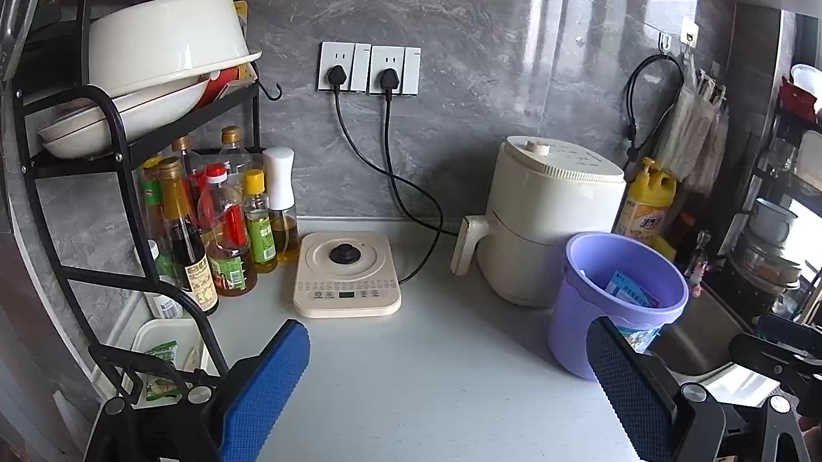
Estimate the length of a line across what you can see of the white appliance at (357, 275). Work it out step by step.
Physical span: about 17.0 cm
Edge pixels: (296, 275), (396, 275)
Span in the image = 396 - 296 = 100 px
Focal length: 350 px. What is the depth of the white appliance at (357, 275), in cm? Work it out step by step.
Depth = focal length * physical span / span in the image = 350 * 17.0 / 100 = 59.5 cm
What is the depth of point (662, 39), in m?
0.626
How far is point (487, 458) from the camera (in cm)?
34.0
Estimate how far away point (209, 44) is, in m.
0.218
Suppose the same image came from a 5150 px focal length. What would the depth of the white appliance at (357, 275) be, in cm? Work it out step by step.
Depth = focal length * physical span / span in the image = 5150 * 17.0 / 100 = 875.5 cm
